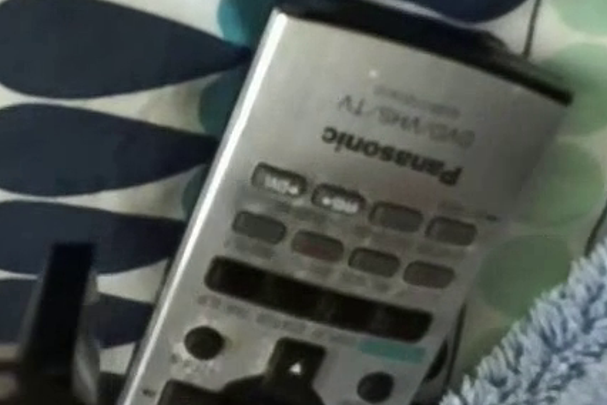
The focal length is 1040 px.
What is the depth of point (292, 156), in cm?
17.2
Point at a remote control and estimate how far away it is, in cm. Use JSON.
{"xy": [391, 117], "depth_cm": 16.9}
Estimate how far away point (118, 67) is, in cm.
17.8
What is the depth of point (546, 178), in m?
0.184
